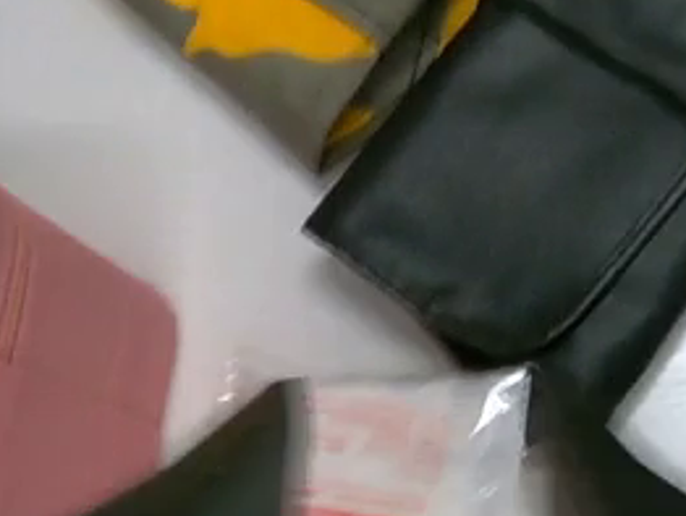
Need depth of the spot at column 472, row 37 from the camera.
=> 38.1 centimeters
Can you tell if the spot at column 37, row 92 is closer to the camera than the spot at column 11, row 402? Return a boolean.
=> false
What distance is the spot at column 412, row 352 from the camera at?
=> 37.3 centimeters
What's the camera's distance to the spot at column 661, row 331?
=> 33.2 centimeters
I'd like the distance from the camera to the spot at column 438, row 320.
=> 34.4 centimeters
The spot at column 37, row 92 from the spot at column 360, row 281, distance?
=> 17.8 centimeters
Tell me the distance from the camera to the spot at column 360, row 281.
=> 38.8 centimeters
